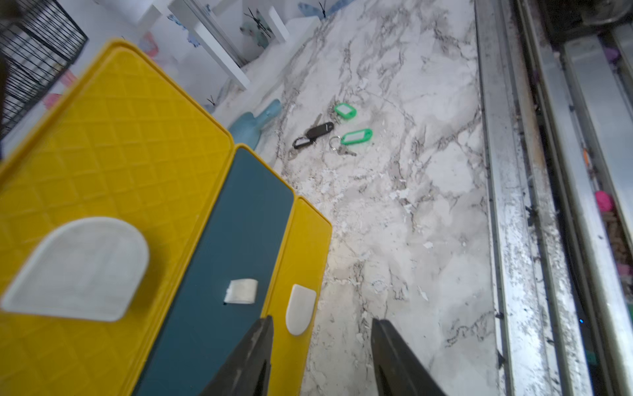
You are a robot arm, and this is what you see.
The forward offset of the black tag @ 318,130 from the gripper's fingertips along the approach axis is 12 in.
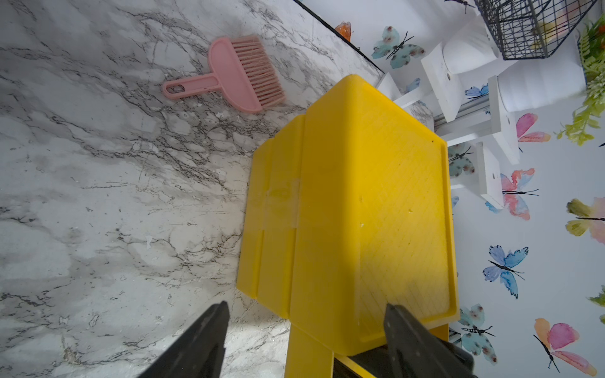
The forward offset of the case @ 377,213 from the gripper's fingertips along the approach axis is 3 in.
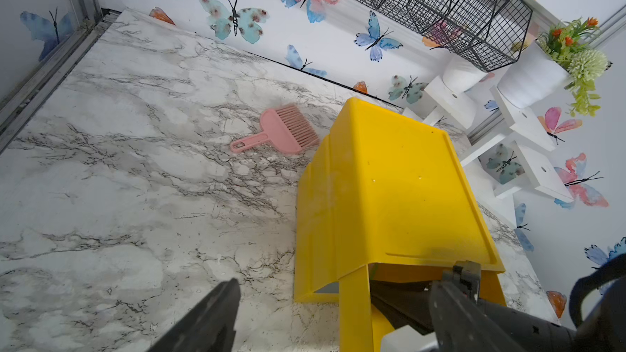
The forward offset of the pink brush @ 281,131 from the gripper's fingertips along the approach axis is 16 in.
